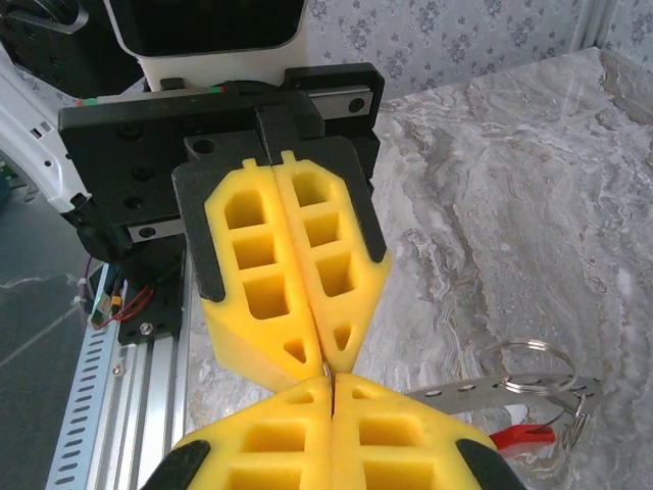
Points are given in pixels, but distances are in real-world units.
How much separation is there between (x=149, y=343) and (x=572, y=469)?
416 millimetres

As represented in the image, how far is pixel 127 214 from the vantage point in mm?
133

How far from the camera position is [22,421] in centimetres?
40.8

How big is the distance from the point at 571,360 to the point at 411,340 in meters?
0.139

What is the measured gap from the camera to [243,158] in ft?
0.361

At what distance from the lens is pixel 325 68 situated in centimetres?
13.8

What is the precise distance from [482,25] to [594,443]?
0.650 meters

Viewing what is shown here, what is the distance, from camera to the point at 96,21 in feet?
0.595

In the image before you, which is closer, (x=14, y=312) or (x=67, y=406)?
(x=67, y=406)

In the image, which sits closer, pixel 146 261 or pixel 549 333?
pixel 549 333

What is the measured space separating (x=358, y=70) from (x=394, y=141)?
0.482m

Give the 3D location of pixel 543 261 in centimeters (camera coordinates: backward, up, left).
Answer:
(-42.2, -1.7, -22.9)

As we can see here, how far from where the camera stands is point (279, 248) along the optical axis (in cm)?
10.2

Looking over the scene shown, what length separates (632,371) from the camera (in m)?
0.336

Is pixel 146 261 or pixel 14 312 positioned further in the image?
pixel 14 312

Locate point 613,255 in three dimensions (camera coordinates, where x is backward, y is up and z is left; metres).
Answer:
(-0.411, -0.011, -0.298)

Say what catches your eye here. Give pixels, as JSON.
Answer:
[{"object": "strip", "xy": [464, 392]}, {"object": "keyring", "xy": [531, 365]}]

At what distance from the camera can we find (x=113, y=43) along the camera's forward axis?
0.191 meters
